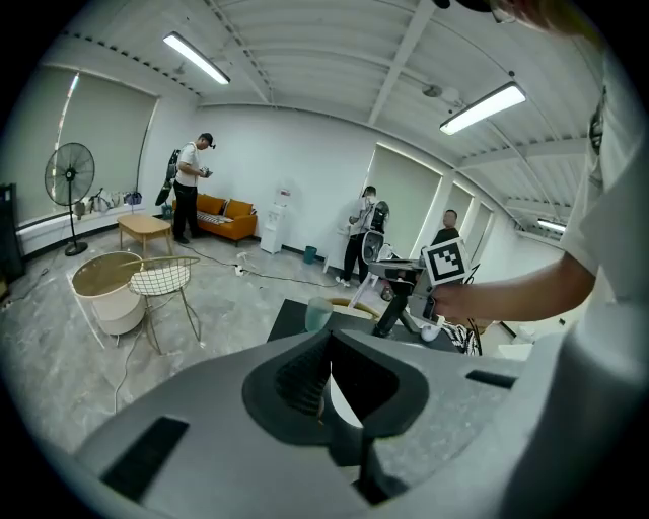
distance camera pixel (314, 195)
Use m.
Around 2.7m
Next, the distance between pixel (342, 182) and pixel (368, 130). Use m.
Around 1.1m
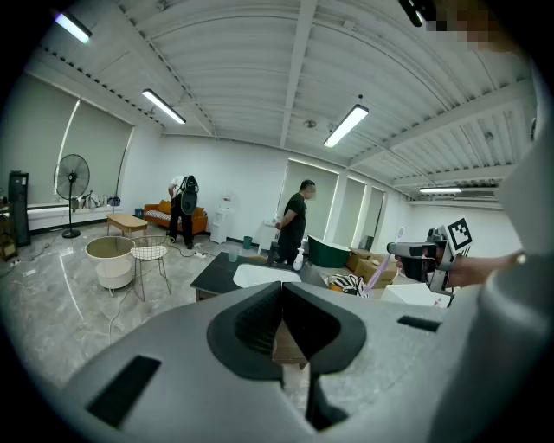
distance camera pixel (241, 207)
Use m.
Around 3.3m
Next, the distance between pixel (254, 151) and pixel (176, 189). Use m.
Around 2.1m
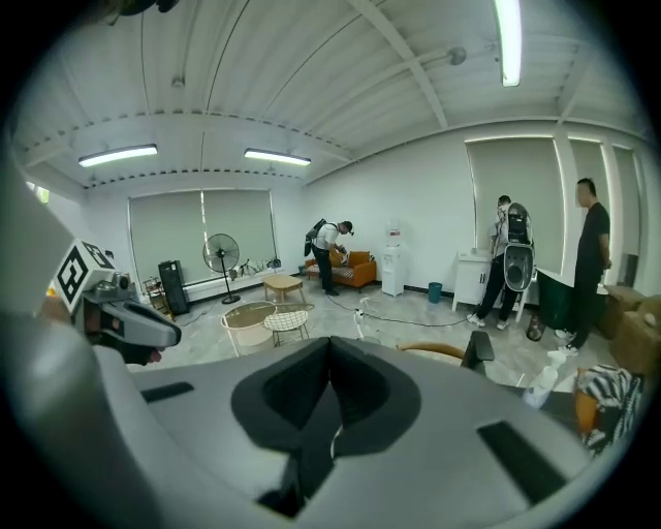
distance camera pixel (362, 188)
Use m.
Around 3.0m
Next, the distance between pixel (461, 340) and pixel (369, 311). Use m.
Around 1.2m
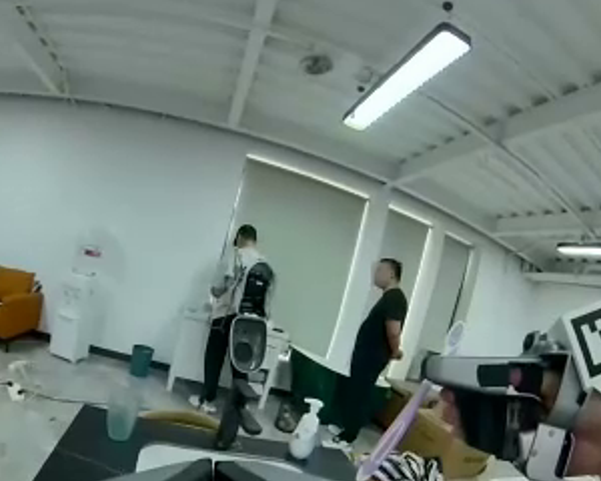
distance camera pixel (97, 135)
Use m.
Around 2.7m
Next, the distance between pixel (205, 255) and pixel (175, 293). Use m.
Around 0.5m
